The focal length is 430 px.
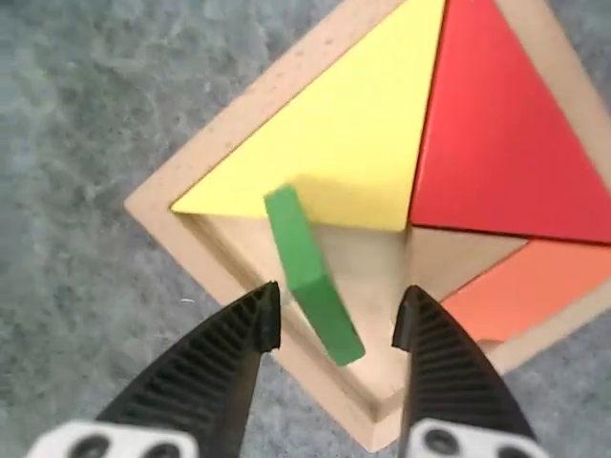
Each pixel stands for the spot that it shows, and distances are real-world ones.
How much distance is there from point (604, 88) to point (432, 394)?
0.334 feet

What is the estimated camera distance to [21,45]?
132 mm

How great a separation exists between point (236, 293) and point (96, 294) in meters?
0.06

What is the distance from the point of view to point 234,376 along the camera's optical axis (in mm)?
90

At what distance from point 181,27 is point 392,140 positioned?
0.228 feet

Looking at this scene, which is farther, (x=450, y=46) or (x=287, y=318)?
(x=287, y=318)

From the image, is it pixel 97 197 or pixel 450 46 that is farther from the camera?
pixel 97 197

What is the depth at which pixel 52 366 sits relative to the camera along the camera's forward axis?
0.17 meters

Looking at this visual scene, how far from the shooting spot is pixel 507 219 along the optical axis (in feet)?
0.42

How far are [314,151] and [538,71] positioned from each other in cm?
6.4

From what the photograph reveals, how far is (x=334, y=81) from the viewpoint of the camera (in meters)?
0.12

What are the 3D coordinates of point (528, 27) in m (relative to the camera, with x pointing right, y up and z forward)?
(0.060, 0.051, 0.114)

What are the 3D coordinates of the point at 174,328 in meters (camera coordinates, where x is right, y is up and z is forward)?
(-0.046, -0.038, 0.158)

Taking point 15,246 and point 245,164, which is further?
point 15,246

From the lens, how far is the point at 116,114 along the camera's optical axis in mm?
136

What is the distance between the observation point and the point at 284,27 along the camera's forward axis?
12.4 centimetres

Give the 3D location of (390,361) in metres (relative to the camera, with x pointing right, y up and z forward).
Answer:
(0.032, -0.049, 0.154)

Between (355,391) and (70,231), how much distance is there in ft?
0.38

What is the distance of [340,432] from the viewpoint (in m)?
0.17

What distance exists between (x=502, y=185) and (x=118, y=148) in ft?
0.39

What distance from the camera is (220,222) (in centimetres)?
14.2
